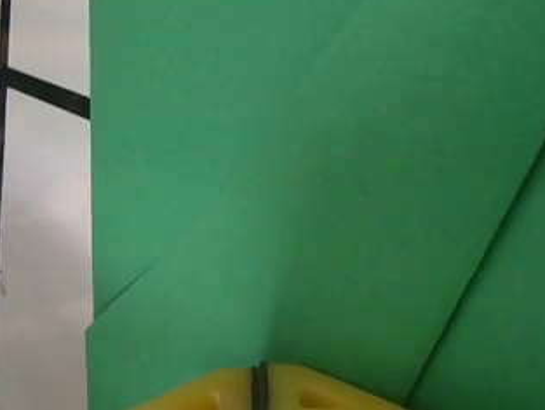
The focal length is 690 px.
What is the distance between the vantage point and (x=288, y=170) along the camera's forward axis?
0.086m

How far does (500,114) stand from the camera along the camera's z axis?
6.8 cm

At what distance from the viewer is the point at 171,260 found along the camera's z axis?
0.106m

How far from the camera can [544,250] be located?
0.228 ft

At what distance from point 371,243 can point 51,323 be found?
0.263 ft

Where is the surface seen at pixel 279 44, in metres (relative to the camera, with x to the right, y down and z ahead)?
(0.001, -0.020, 0.086)

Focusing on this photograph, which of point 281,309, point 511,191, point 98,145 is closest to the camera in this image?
point 511,191

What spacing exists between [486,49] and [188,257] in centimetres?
5.4

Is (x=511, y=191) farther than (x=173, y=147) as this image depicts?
No

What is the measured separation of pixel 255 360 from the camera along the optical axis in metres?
0.097

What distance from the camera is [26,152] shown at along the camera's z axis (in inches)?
5.23

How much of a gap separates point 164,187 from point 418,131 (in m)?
0.045

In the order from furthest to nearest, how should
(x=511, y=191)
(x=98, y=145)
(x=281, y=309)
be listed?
(x=98, y=145), (x=281, y=309), (x=511, y=191)

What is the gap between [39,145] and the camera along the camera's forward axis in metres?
0.130

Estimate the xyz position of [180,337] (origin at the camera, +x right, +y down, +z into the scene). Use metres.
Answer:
(-0.014, 0.020, 0.108)

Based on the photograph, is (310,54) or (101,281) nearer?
(310,54)

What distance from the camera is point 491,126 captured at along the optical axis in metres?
0.069

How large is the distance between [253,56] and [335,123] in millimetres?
16

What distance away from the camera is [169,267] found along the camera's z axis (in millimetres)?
106

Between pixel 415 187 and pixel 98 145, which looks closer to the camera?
pixel 415 187

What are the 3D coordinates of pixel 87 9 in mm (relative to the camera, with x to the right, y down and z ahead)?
(-31, -33, 113)

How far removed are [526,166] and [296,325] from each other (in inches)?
1.44

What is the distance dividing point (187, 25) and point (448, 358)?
56mm
